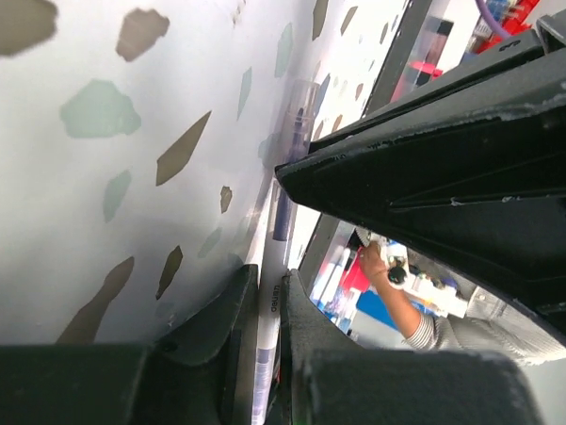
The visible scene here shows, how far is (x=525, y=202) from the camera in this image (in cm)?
9.2

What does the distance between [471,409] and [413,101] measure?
9.3cm

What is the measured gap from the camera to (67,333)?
6.2cm

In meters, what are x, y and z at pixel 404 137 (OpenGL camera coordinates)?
(0.031, 0.019, -0.092)

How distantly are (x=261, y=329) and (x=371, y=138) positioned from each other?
0.08 meters

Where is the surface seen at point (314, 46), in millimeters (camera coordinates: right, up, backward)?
(10, 54, -119)

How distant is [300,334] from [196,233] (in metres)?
0.04

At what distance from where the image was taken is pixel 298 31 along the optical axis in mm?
101

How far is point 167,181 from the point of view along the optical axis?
7.2cm

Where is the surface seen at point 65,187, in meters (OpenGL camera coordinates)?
(-0.030, 0.003, -0.050)

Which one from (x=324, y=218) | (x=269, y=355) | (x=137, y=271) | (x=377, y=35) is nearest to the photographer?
(x=137, y=271)

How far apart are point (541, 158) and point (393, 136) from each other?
0.113 ft

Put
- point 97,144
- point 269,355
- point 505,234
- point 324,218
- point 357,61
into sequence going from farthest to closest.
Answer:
point 324,218 → point 357,61 → point 269,355 → point 505,234 → point 97,144

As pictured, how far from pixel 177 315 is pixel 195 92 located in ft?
0.21

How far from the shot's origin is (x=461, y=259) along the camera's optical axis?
0.11 m

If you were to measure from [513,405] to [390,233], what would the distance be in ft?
0.28

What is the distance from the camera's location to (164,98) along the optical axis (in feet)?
0.20

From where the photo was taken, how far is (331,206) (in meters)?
0.12

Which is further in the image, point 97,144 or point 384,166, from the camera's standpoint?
point 384,166

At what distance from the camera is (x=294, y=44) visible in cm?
10.3

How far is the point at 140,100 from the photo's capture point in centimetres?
5.6

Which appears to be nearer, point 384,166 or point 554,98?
point 554,98

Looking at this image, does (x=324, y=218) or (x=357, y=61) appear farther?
(x=324, y=218)
